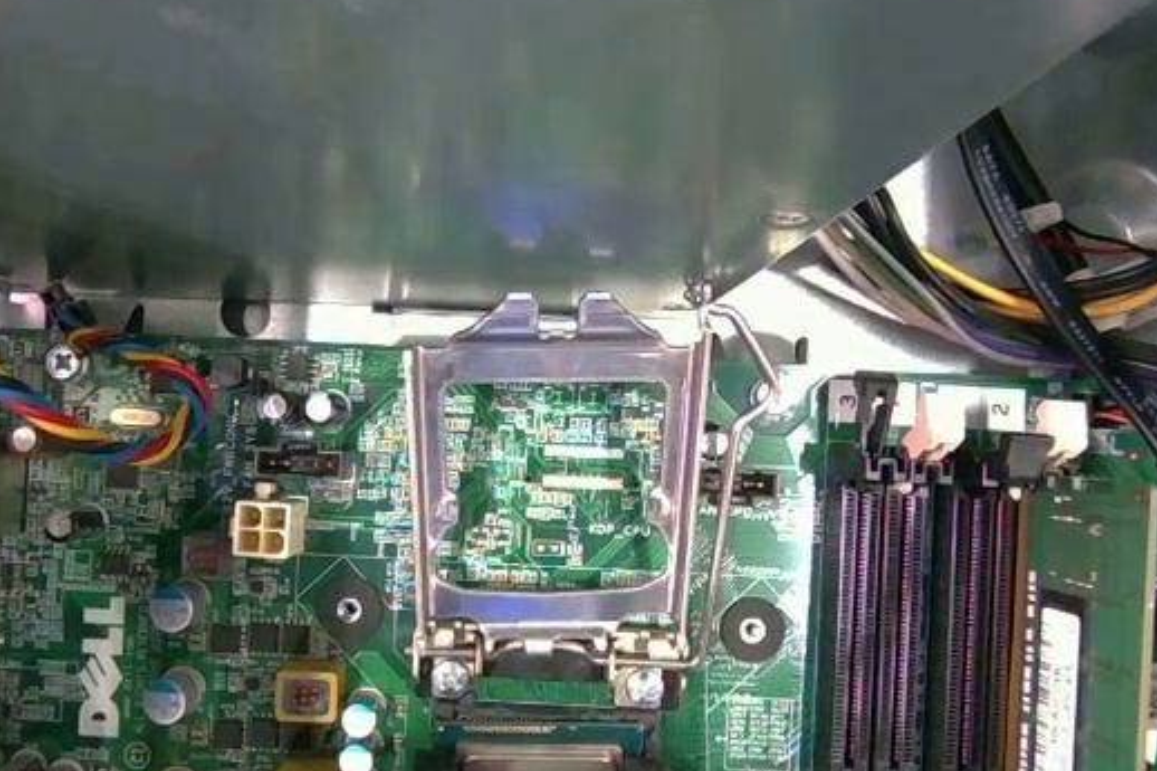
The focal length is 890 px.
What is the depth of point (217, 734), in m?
0.162
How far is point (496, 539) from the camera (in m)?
0.164
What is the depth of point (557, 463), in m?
0.164
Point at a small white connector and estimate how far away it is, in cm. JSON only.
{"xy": [1059, 419], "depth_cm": 14.5}
